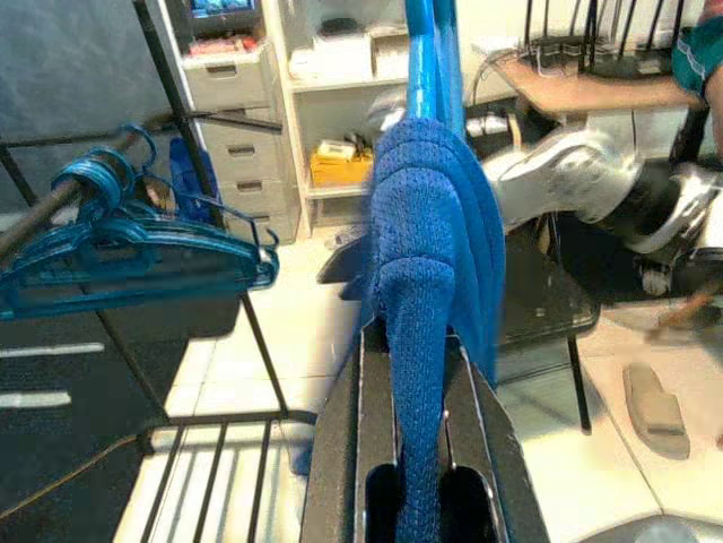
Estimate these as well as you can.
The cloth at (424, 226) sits 3.5 in from the camera.
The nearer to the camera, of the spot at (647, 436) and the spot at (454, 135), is the spot at (454, 135).
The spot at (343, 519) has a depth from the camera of 2.4 in.
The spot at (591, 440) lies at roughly 41.6 in from the camera.
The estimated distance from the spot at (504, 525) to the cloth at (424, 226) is 2.0 in.
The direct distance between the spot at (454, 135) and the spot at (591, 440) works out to 45.8 in.
